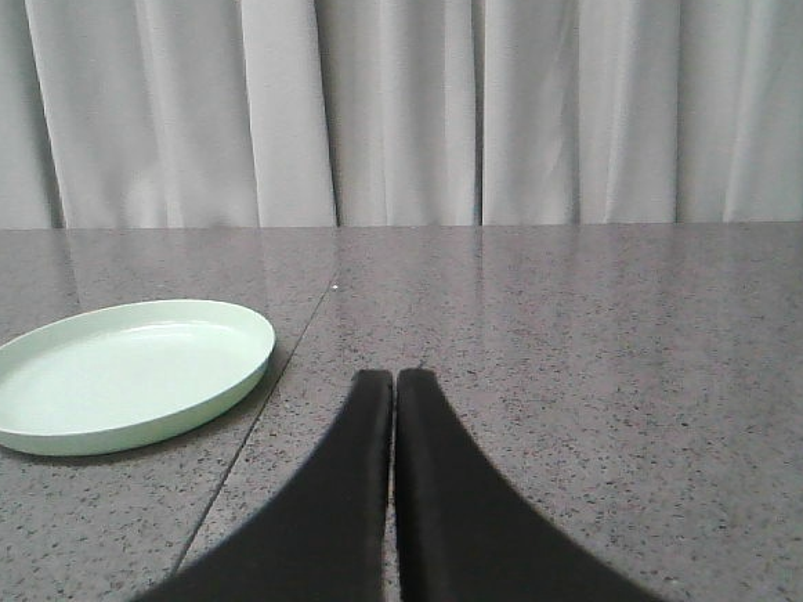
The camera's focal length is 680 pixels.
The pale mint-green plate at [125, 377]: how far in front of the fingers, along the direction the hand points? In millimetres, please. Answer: That'd be 290 mm.
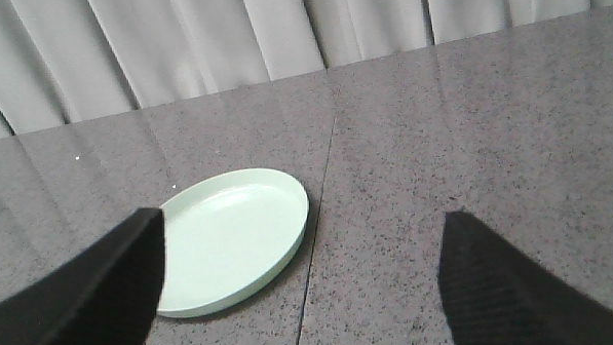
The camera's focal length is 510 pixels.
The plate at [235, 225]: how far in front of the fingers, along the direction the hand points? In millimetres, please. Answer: That'd be 332 mm.
